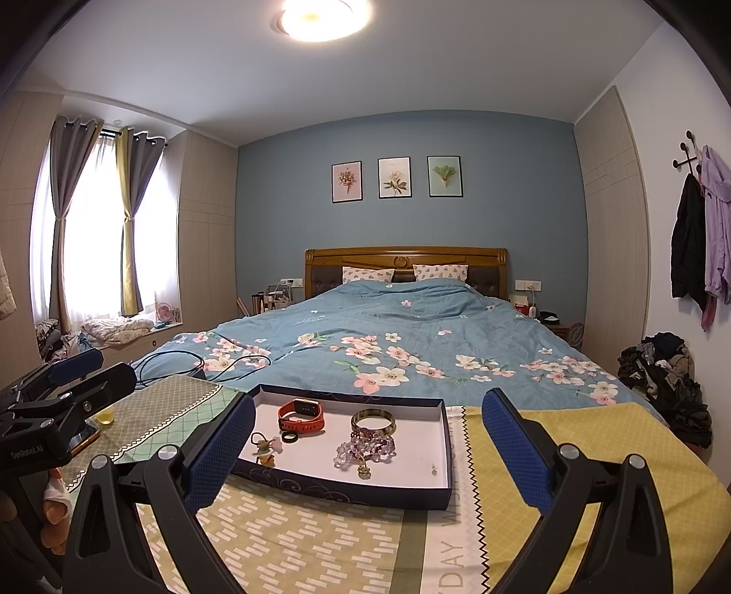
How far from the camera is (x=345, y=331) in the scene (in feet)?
3.41

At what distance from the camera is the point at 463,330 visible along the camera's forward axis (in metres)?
1.25

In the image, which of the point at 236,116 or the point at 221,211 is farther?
the point at 221,211

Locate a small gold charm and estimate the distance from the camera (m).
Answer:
[364, 471], 0.279 m

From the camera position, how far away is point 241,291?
2.94m

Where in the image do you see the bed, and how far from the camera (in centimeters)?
(411, 338), 108.3 centimeters

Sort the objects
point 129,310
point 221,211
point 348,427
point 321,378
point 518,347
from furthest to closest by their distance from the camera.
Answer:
point 221,211
point 129,310
point 518,347
point 321,378
point 348,427

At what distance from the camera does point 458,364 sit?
88.3 cm

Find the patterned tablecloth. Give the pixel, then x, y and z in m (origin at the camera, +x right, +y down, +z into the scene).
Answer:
(297, 539), at (-0.061, 0.196, 0.183)

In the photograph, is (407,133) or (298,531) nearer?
(298,531)

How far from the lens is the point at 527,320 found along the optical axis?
1.32 metres

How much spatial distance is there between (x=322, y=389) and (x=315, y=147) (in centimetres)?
264.9

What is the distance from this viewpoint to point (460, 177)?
2.17 meters

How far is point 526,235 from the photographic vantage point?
211.4 cm

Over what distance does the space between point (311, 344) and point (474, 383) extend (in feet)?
1.71

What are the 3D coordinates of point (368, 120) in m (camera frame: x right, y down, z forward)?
(0.007, -1.917, 2.272)

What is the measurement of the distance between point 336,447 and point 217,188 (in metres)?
3.04

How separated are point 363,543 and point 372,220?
2.50 metres

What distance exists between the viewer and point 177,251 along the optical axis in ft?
6.86

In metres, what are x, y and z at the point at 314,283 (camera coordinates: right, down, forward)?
(-0.495, -0.302, 2.578)
